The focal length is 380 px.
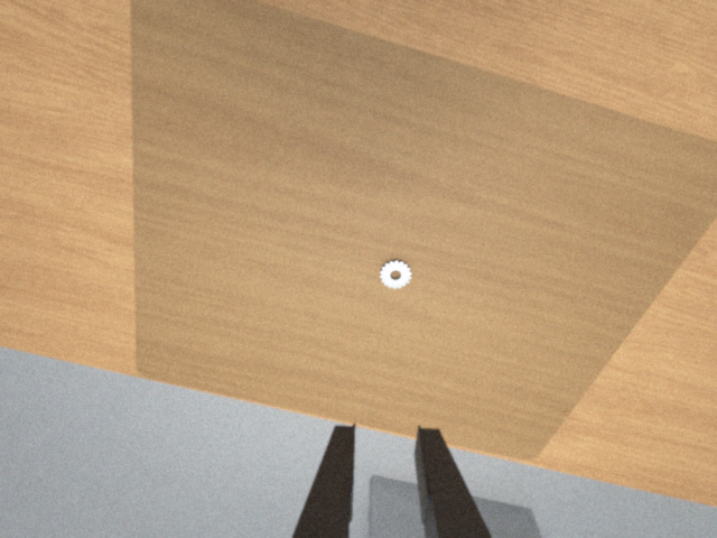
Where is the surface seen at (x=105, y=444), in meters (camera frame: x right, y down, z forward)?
(-1.062, 0.737, 1.596)

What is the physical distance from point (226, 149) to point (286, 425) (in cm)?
136.6

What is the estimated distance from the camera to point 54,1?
30.9 cm

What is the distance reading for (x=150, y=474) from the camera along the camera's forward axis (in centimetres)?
168.0

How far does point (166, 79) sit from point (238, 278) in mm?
201

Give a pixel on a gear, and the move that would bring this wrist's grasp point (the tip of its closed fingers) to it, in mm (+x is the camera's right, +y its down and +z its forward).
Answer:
(399, 267), offset (33, -63, 261)

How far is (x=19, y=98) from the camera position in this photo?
1.129ft

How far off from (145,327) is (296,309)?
18.9cm

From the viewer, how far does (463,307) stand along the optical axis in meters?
0.428

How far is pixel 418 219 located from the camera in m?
0.382

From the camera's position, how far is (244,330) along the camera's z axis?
0.454 m

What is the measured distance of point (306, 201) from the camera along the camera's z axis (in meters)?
0.377

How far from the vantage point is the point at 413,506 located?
154.7 centimetres

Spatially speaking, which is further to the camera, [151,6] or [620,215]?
[620,215]

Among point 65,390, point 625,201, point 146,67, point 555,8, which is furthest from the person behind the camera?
point 65,390

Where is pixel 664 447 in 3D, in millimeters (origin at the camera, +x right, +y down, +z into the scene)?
(420, 245, 520)

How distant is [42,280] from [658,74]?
25.46 inches
